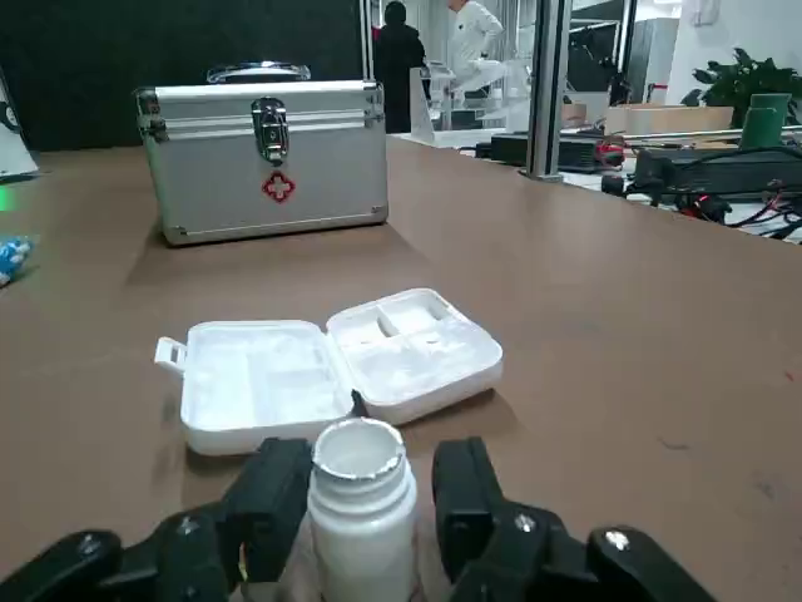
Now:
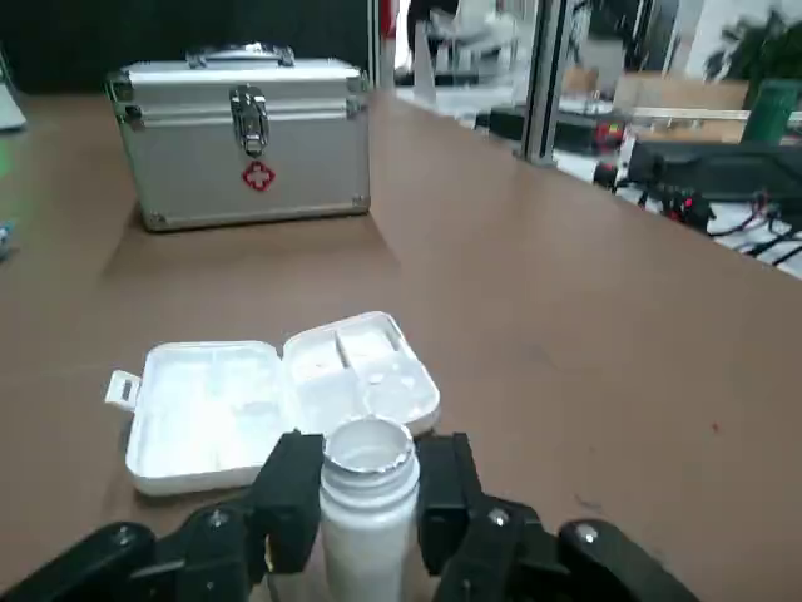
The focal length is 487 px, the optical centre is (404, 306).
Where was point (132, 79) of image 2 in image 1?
[157, 93]
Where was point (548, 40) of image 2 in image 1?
[547, 64]
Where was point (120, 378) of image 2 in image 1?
[167, 344]
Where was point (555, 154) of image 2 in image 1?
[560, 171]
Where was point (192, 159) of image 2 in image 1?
[214, 171]
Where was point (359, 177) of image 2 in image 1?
[377, 186]
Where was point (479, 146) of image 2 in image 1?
[483, 168]
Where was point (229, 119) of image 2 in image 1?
[251, 131]
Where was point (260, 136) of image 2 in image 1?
[281, 145]
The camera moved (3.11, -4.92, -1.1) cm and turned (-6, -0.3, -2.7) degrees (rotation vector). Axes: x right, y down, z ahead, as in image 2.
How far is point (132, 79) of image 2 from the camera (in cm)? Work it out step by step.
In image 1: (157, 93)
Lens distortion: small
Corrected for the turn = (157, 93) rotated by (6, 0.3, 2.7) degrees = (159, 18)
Parallax in y = 18 - 79 = -61 px
Pixels from centre = 18 - 306 = -288 px
Depth = (focal length * move down - pixels from centre * move ahead) / parallax = (487 * (-4.92) - (-288) * (-1.1)) / (-61) = (-2396.04 - 316.8) / (-61) = -2712.84 / (-61) = 44.5 cm
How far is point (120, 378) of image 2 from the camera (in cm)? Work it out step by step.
In image 1: (167, 344)
Lens distortion: small
Corrected for the turn = (167, 344) rotated by (6, 0.3, 2.7) degrees = (170, 282)
Parallax in y = 282 - 378 = -96 px
Pixels from centre = 282 - 306 = -24 px
Depth = (focal length * move down - pixels from centre * move ahead) / parallax = (487 * (-4.92) - (-24) * (-1.1)) / (-96) = (-2396.04 - 26.4) / (-96) = -2422.44 / (-96) = 25.2 cm
